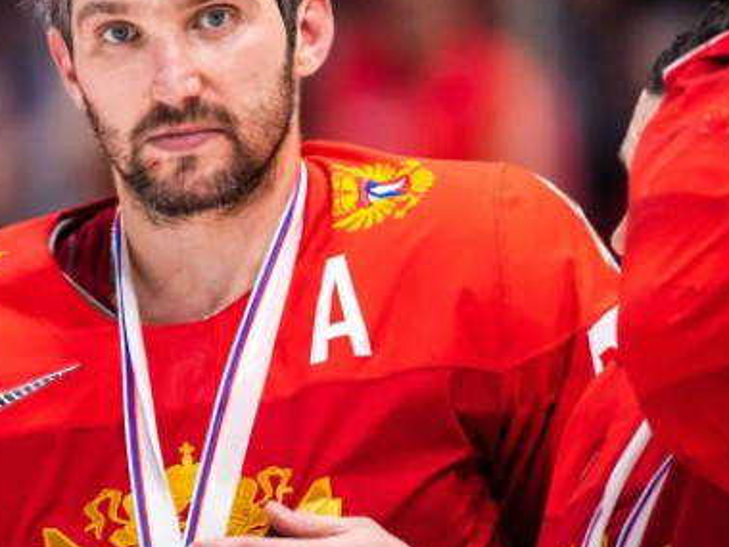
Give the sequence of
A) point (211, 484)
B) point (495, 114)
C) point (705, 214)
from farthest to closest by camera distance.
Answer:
point (495, 114) > point (211, 484) > point (705, 214)

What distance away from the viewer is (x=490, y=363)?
6061mm

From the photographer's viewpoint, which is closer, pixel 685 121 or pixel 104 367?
pixel 685 121

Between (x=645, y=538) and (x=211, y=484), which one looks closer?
(x=645, y=538)

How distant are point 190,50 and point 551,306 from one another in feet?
2.10

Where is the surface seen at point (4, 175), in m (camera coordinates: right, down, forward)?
(-1.16, -0.32, 13.62)

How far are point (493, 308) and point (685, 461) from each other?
4.82 feet

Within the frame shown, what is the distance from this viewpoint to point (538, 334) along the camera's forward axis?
6.09 m

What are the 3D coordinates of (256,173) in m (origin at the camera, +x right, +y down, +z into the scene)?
(-0.16, -0.15, 6.19)

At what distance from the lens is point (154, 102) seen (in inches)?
238

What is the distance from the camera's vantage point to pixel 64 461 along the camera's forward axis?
242 inches

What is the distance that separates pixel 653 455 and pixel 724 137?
0.59 m

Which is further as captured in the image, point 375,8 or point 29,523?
point 375,8

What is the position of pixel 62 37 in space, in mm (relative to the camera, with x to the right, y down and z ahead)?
(-470, -367, 6578)

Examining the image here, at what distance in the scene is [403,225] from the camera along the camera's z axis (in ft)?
20.9

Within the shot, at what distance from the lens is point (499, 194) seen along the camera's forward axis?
6398mm

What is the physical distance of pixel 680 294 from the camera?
14.9 ft

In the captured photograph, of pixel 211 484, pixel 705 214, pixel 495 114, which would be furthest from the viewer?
pixel 495 114

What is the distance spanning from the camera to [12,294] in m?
6.55

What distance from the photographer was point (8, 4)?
45.7 feet

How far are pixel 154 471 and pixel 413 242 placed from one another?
0.55 meters

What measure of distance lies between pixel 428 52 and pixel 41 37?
1453 millimetres

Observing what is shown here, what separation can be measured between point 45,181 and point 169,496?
751 centimetres
